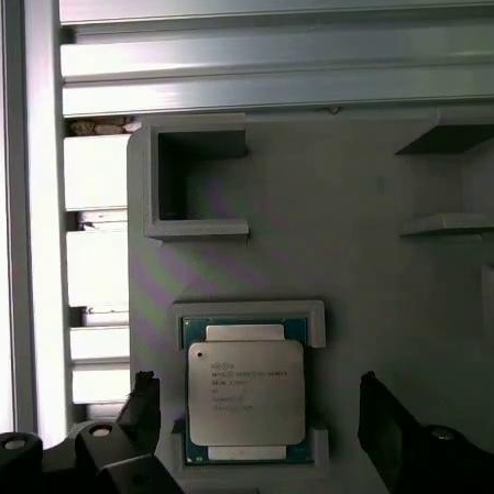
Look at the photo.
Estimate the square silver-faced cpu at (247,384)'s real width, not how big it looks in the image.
Roughly 41 millimetres.
